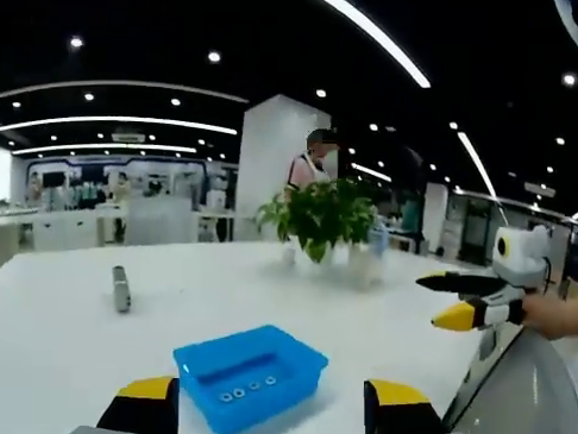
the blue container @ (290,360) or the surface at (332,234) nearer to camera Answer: Should be the blue container @ (290,360).
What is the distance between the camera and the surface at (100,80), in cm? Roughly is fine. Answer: Around 252 cm.
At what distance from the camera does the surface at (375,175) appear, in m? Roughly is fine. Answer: The surface at (375,175) sits about 5.08 m away.
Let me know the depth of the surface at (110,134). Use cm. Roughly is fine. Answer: 408 cm, roughly.
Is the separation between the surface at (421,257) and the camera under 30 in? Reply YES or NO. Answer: NO
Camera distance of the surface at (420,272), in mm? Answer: Roughly 1071 mm from the viewpoint.
